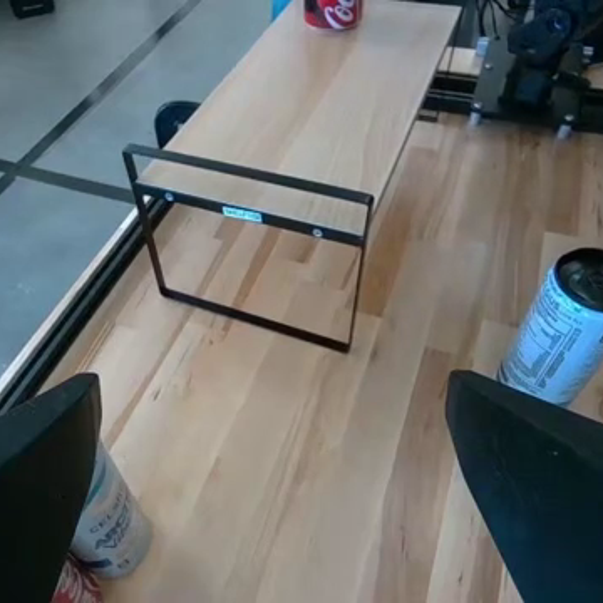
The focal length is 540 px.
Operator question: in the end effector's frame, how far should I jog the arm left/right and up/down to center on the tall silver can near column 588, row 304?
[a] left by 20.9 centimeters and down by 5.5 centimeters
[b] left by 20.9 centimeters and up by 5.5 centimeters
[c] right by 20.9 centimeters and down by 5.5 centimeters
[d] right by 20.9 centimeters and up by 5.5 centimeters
c
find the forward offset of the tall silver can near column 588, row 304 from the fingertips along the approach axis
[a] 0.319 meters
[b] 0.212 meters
b
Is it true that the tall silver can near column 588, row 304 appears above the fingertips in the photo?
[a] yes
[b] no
a
